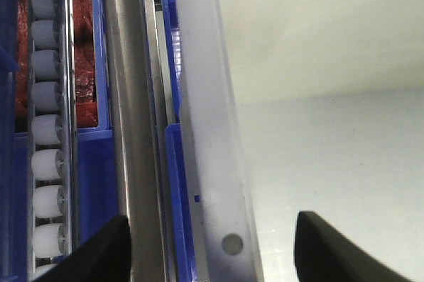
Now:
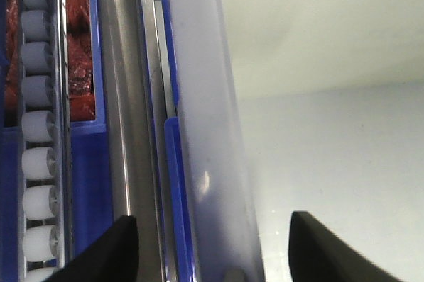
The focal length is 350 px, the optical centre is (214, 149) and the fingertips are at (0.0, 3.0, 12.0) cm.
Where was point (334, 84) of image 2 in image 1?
[327, 91]
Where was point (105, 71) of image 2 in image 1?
[110, 79]
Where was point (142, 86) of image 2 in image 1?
[145, 93]
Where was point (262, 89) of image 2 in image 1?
[259, 95]
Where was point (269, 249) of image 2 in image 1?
[265, 246]
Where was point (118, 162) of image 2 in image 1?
[122, 164]
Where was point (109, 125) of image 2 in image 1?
[114, 128]
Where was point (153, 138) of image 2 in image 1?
[155, 143]
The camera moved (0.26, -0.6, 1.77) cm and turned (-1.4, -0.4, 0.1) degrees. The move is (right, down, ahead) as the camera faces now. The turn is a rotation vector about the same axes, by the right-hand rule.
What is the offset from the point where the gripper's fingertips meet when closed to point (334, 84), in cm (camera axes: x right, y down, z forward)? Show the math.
Match in image 1: (327, 91)
Lens distortion: small
With the camera's turn undone = (327, 91) rotated by (1.4, 0.4, -0.1) degrees = (330, 82)
Disparity in x = 330 − 334 = -4 px, too small to triangulate
Depth ≈ 32.3 cm
Right of the camera = (x − centre x) × depth ÷ focal length = (334 − 214) × 32.3 ÷ 350 = 11.1 cm
Down from the camera = (y − centre y) × depth ÷ focal length = (84 − 149) × 32.3 ÷ 350 = -6.0 cm
Offset = (right, down, depth) − fingertips = (11.1, -6.0, 32.3) − (0.0, 3.0, 12.0) = (11.1, -9.0, 20.3) cm
If I closed now, would that point be between the fingertips? no
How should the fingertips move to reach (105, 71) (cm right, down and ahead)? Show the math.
Match in image 1: (110, 79)
Lens distortion: small
With the camera's turn undone = (110, 79) rotated by (1.4, 0.4, -0.1) degrees = (112, 70)
Disparity in x = 112 − 105 = 7 px, too small to triangulate
Depth ≈ 31.6 cm
Right of the camera = (x − centre x) × depth ÷ focal length = (105 − 214) × 31.6 ÷ 350 = -9.8 cm
Down from the camera = (y − centre y) × depth ÷ focal length = (71 − 149) × 31.6 ÷ 350 = -7.0 cm
Offset = (right, down, depth) − fingertips = (-9.8, -7.0, 31.6) − (0.0, 3.0, 12.0) = (-9.8, -10.0, 19.6) cm
If I closed now, would that point be between the fingertips? no
